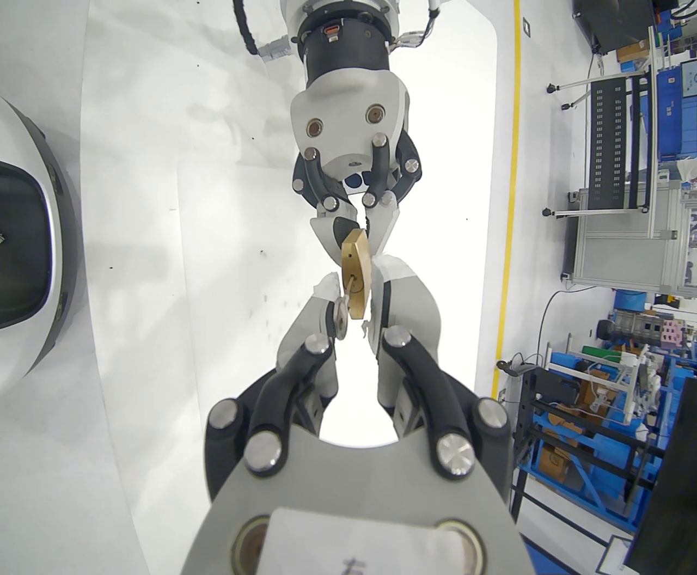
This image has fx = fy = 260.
For this image, is the point at (332, 128) less than 0.3 metres away from the camera?
Yes.
Guess how far the point at (160, 65) is from the lens.
In camera coordinates, the point at (160, 65) has a depth of 0.217 metres.
Depth to the point at (576, 106), please.
The point at (576, 106) appears at a camera distance of 2.734 metres.
Estimate the distance from the camera to the point at (117, 440).
From the lens, the point at (117, 440) is about 0.241 metres away.
Judging by depth only, is the point at (565, 530) nearer to the viewer than the point at (225, 153)?
No.
For this image, determine the depth of the point at (560, 257).
The point at (560, 257) appears at a camera distance of 2.673 metres.
